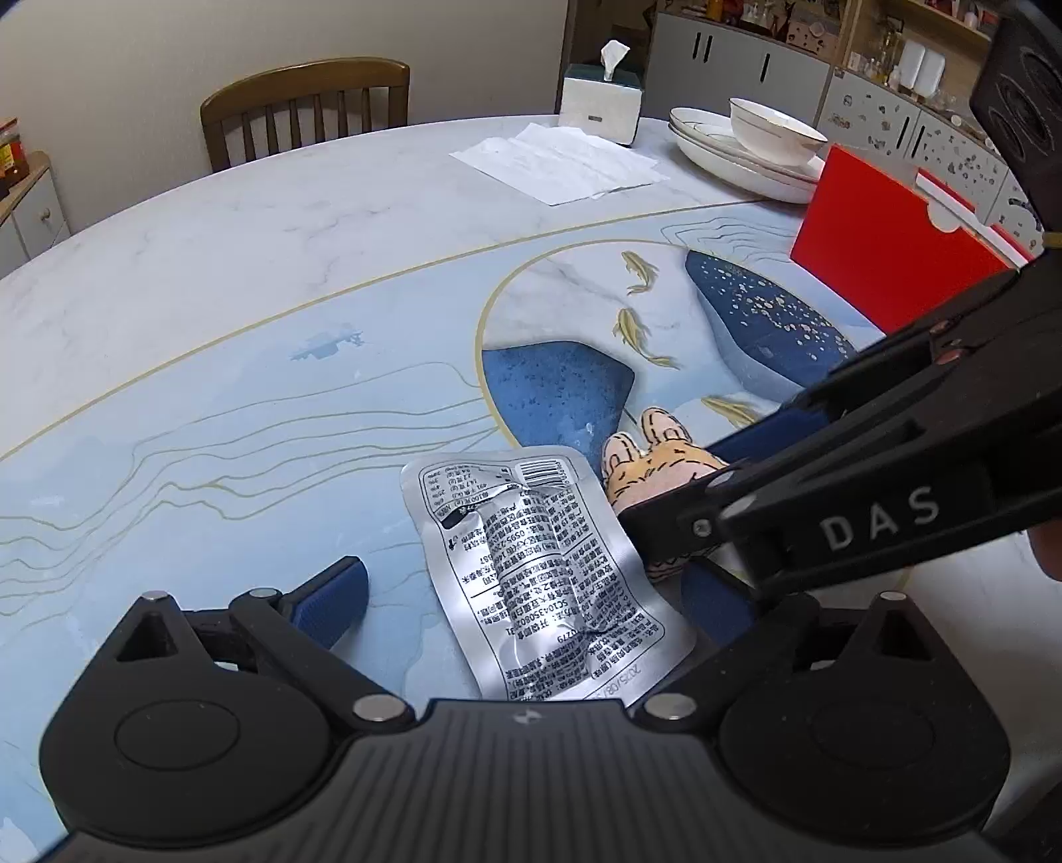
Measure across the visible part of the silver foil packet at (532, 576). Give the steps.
Actual span ~ 5.9 cm
Edges: (446, 615), (625, 536)
Apparent span = sqrt((625 - 446)**2 + (615 - 536)**2) = 196 px
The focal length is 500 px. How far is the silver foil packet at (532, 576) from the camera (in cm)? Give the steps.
Distance = focal length * actual span / apparent span = 500 * 5.9 / 196 = 15.1 cm
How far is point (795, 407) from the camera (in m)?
0.144
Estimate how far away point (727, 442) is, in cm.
16.6
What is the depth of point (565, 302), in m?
0.268
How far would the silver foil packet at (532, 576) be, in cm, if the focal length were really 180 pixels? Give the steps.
Distance = focal length * actual span / apparent span = 180 * 5.9 / 196 = 5.4 cm
